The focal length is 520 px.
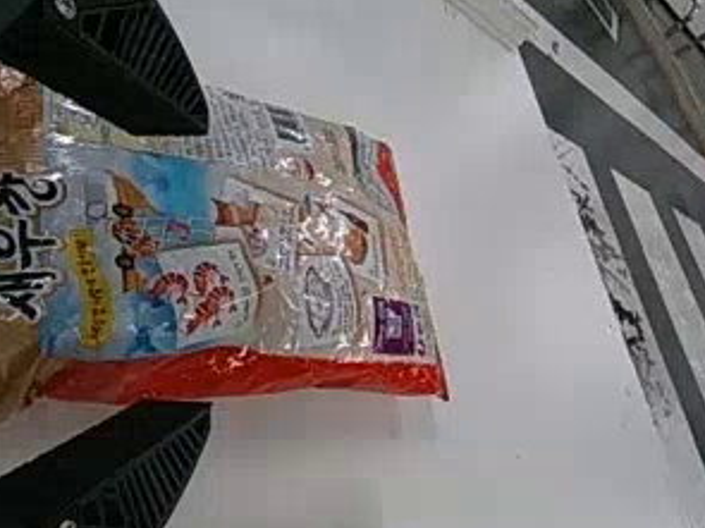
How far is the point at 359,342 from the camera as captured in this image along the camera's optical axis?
8.94 inches

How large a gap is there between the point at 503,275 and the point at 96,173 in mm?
313

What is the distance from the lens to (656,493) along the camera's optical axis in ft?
1.334

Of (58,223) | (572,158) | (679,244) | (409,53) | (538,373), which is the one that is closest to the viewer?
(58,223)

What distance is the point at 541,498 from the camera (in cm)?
32.3

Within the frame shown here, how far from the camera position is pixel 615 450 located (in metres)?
0.399

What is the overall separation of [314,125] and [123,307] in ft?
0.473

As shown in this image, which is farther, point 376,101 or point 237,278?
point 376,101

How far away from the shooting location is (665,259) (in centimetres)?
308.5

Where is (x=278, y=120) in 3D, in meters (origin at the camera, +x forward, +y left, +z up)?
(0.258, 0.036, 0.070)

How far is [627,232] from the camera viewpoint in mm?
2856

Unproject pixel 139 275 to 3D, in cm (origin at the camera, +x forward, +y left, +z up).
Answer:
(17.8, 7.0, -0.4)

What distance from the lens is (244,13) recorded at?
368 millimetres

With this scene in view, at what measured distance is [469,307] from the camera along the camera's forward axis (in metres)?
0.369

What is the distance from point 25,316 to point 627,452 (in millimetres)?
429

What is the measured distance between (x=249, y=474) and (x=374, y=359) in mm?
71

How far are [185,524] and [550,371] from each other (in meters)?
0.291

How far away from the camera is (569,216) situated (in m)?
0.549

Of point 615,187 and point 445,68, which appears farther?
point 615,187

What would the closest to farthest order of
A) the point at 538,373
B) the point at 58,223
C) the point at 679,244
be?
the point at 58,223 < the point at 538,373 < the point at 679,244

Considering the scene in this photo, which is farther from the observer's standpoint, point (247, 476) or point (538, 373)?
point (538, 373)

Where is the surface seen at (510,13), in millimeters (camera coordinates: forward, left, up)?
(647, -202, 322)

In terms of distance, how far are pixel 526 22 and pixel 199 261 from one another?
2.081ft
